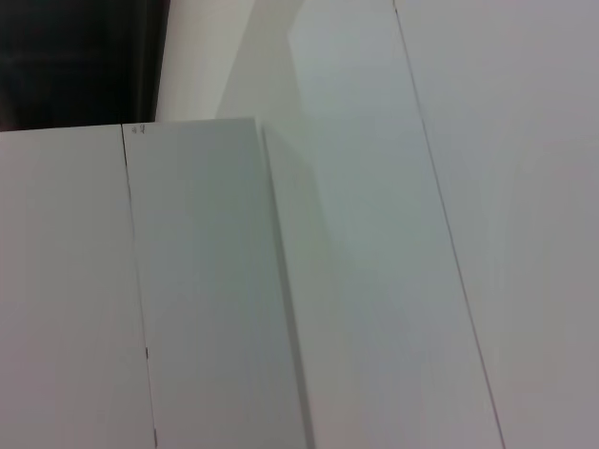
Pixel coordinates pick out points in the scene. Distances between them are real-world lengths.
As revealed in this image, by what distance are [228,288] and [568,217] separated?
978mm

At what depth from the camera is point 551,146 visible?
0.526m

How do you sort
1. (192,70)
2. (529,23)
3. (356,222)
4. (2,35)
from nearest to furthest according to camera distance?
(529,23) < (356,222) < (192,70) < (2,35)

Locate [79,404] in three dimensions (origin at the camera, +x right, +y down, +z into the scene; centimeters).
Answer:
(-47.5, 39.0, 126.1)

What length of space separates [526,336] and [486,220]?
12.8cm

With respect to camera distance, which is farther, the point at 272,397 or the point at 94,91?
the point at 94,91

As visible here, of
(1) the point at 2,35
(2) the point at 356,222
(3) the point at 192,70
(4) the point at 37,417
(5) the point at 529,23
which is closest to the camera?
(5) the point at 529,23

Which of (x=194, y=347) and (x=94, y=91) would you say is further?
(x=94, y=91)

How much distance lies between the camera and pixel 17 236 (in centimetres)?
133.9

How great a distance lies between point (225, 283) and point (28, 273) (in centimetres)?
44.0

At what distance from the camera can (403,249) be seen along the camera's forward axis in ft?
2.661

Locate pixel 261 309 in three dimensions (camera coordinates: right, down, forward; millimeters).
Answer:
(-92, 206, 1389)

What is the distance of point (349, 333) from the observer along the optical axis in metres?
1.041

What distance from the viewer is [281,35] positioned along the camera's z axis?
120.9cm

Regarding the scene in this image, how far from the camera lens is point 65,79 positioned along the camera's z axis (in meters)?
4.211

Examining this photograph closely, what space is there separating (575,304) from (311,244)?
70.3 centimetres

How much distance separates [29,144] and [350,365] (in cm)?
93.4

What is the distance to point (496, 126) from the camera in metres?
0.594

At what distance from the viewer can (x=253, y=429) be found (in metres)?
1.304

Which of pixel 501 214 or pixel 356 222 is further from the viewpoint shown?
pixel 356 222

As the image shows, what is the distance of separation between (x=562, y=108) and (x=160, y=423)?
3.542 ft

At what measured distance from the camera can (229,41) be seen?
1647 mm

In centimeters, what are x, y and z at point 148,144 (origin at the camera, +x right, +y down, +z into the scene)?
(-37.9, -20.1, 145.2)
